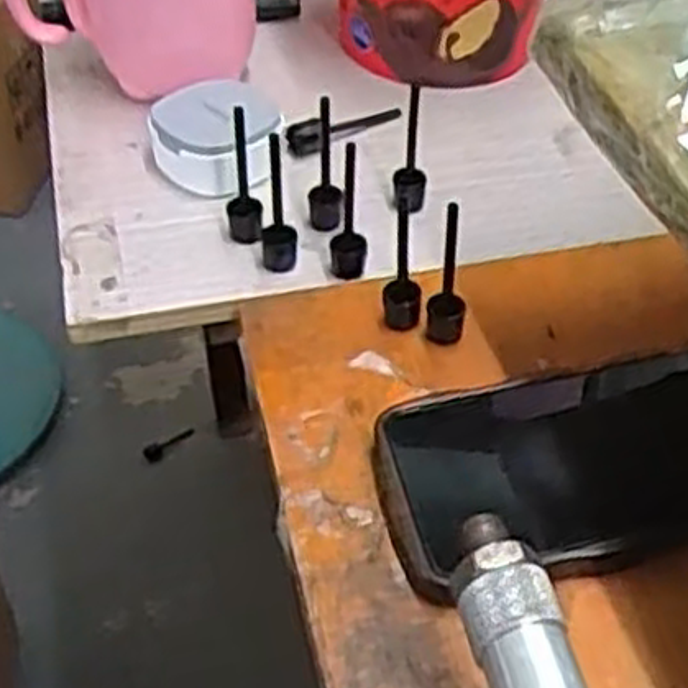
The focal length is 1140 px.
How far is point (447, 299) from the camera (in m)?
0.425
